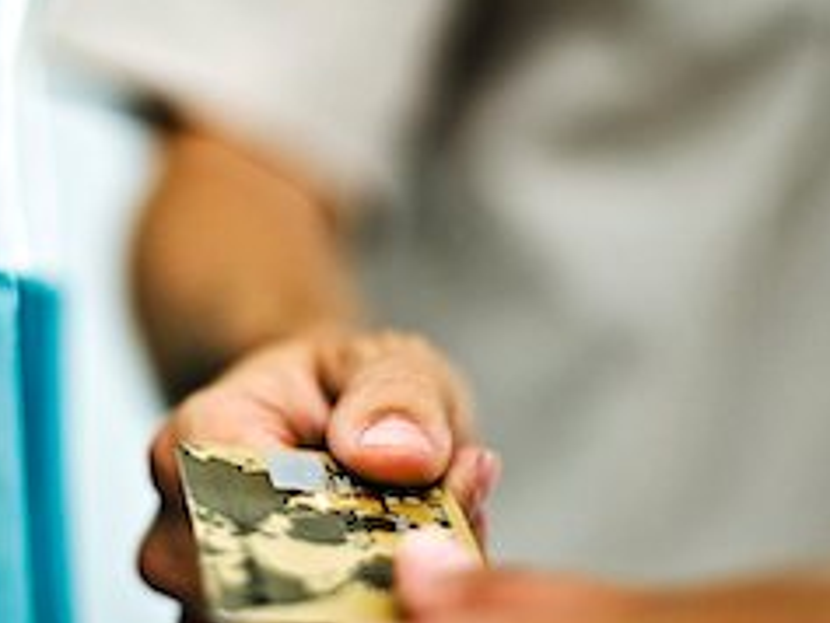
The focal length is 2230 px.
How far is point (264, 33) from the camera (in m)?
0.922
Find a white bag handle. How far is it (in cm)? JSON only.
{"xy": [5, 89], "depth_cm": 70.8}
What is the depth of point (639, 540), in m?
0.922
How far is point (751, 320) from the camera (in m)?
0.915
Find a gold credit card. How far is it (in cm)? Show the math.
Position in the image: (302, 537)
Edge pixels: (190, 519), (478, 551)
Size in the image = sqrt((478 - 190)^2 + (551 - 519)^2) = 290 px
Real size: about 8.0 cm
Distance = focal length * real size / size in the image = 2230 * 8.0 / 290 = 61.5 cm
